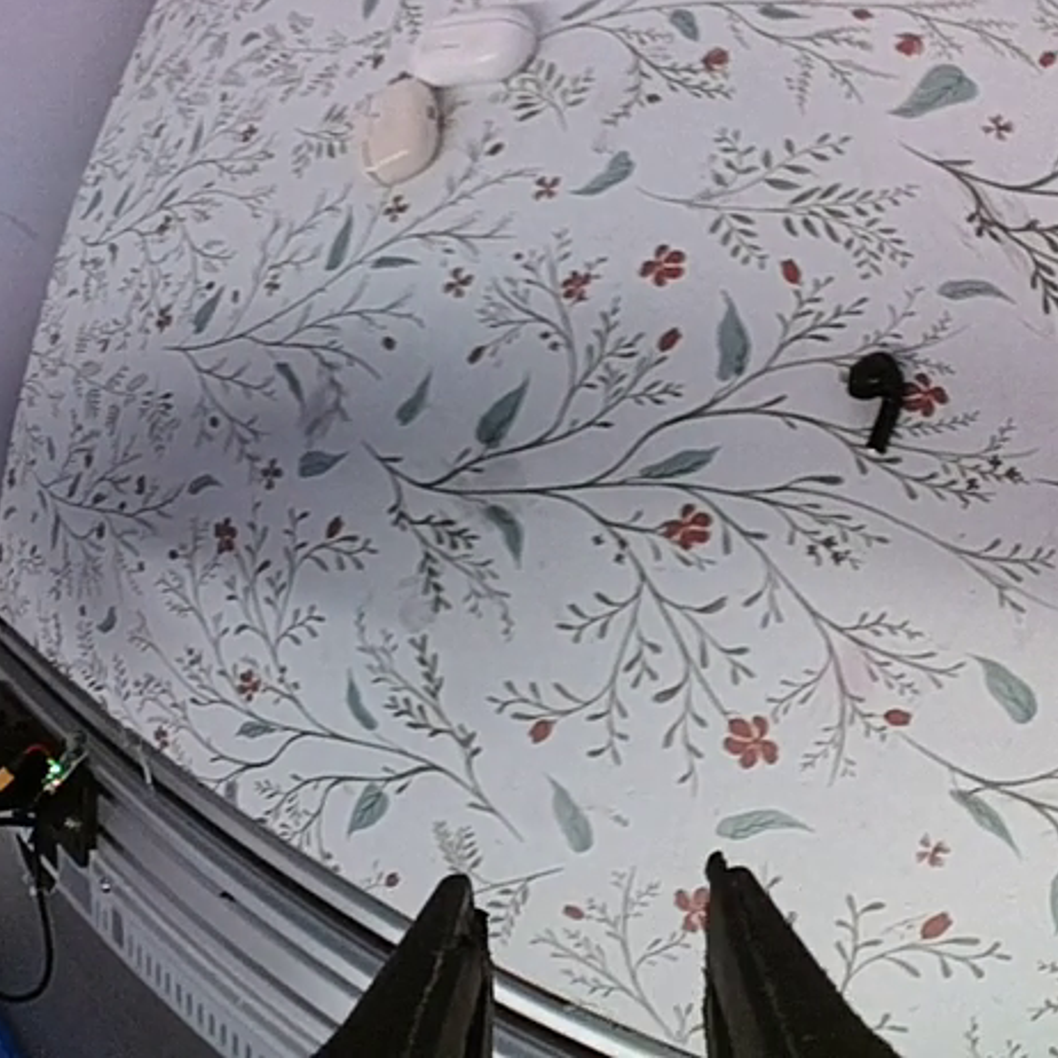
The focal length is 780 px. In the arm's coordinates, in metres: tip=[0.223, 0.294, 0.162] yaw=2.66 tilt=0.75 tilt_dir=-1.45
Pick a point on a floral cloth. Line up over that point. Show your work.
Floral cloth: pixel (456, 507)
Where the gripper would land: (822, 734)
Gap right in the image ≈ -0.137 m
Gap up in the image ≈ 0.084 m
Image right, in the arm's axes = (cos(yaw), sin(yaw)) = (cos(2.66), sin(2.66)) = (-0.886, 0.463)
Image up, in the arm's axes = (-sin(yaw), cos(yaw)) = (-0.463, -0.886)
Move = gap right × image right + gap up × image up = -0.137 × (-0.886, 0.463) + 0.084 × (-0.463, -0.886) = (0.082, -0.138) m
New position = tip + move = (0.223, 0.294) + (0.082, -0.138) = (0.305, 0.156) m
Length of the move = √(0.082² + (-0.138)²) = 0.161 m
Lined up before moving (within 0.02 m)? 0.161 ≥ 0.02, so no
